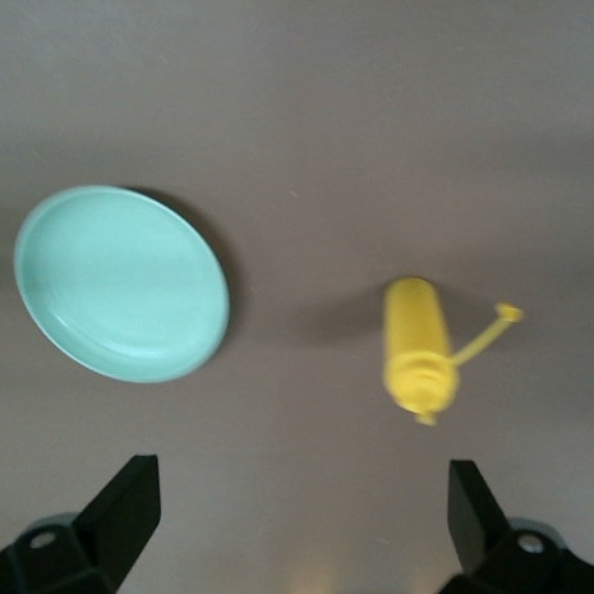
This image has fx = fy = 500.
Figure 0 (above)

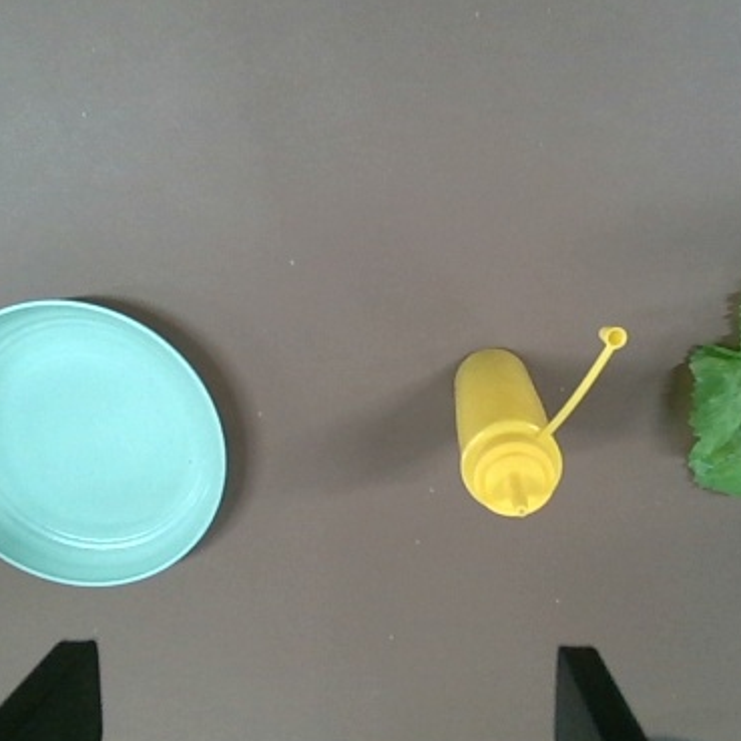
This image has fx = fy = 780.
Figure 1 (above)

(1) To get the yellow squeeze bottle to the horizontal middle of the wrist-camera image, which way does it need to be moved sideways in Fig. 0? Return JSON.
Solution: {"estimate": "left"}
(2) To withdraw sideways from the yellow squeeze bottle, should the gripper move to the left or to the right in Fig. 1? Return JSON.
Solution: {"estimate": "left"}
